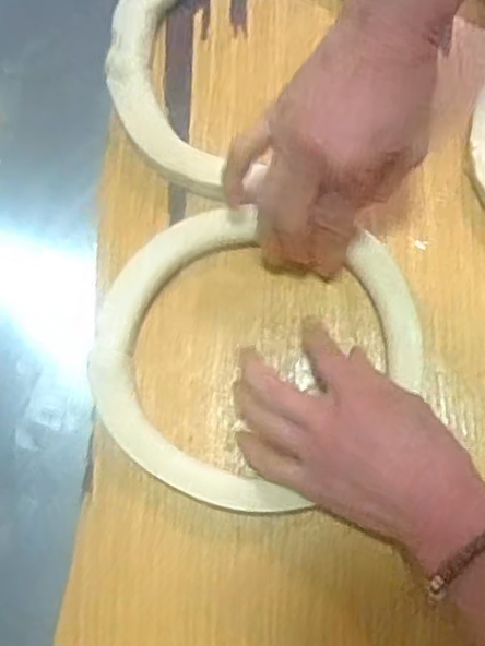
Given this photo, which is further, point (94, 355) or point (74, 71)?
point (74, 71)

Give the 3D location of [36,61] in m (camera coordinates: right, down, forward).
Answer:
(-0.141, -0.178, 0.529)

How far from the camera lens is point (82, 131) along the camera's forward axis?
0.52 meters

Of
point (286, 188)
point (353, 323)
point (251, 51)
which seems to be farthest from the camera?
point (251, 51)

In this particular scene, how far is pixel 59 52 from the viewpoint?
1.747 ft

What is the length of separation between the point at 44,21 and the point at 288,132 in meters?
0.24

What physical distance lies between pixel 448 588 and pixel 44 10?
47.2cm

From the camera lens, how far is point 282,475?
40.0cm

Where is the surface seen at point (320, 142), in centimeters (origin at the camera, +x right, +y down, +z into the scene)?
(4.2, -9.4, 39.1)

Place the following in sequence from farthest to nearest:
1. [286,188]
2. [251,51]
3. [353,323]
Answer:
[251,51] > [353,323] > [286,188]

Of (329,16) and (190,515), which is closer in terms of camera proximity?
(190,515)

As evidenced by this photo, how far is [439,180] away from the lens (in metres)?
0.47

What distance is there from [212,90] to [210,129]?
25 millimetres

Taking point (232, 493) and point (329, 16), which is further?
point (329, 16)

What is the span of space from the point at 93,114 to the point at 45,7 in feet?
0.28

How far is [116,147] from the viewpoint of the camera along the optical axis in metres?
0.50

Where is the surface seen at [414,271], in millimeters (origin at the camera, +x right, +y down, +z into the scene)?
(110, -32, 454)

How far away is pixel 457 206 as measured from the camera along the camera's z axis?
466 millimetres

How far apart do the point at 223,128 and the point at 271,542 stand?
293mm

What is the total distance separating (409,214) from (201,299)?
0.15m

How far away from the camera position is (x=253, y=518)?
1.347 ft

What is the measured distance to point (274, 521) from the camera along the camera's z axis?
410 millimetres

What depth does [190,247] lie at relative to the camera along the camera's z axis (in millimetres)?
462
